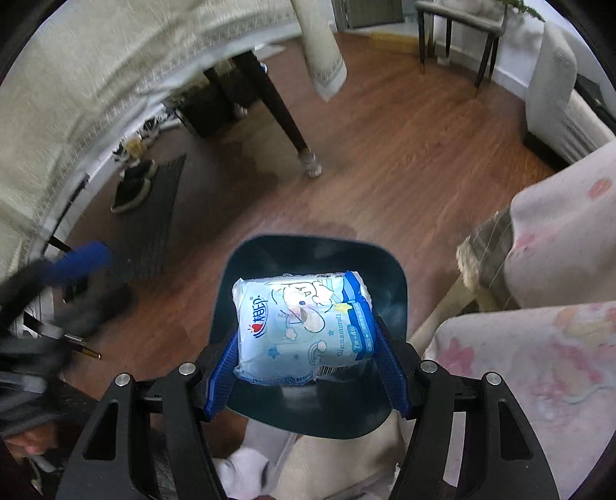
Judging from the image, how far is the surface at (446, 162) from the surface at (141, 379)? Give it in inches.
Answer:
46.9 inches
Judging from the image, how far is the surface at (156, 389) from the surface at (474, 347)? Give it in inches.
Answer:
7.3 inches
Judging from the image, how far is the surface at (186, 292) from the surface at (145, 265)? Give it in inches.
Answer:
9.5 inches
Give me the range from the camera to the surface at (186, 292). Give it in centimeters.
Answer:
61.9 centimeters
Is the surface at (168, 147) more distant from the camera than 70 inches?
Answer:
no
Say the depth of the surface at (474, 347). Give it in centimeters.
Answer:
12.7 centimeters
